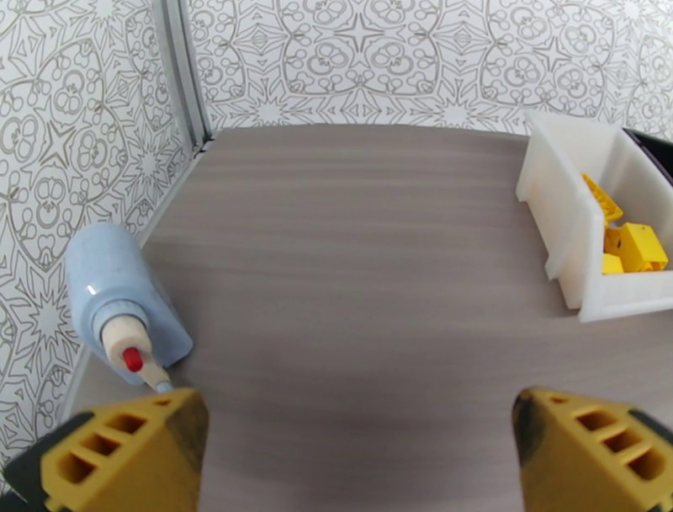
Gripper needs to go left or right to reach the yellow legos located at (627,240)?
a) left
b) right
b)
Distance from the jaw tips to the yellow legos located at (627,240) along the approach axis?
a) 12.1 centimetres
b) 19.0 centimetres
a)
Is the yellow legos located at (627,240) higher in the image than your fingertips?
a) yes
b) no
a)
